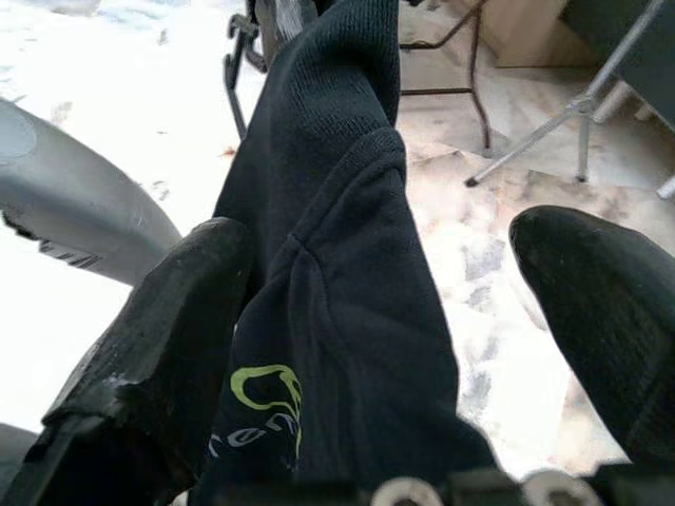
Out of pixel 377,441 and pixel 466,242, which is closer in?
Pixel 377,441.
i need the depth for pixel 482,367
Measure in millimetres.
Approx. 955mm.
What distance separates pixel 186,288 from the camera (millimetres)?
Approx. 67mm.
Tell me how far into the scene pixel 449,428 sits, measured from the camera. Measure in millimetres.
Approx. 78mm.
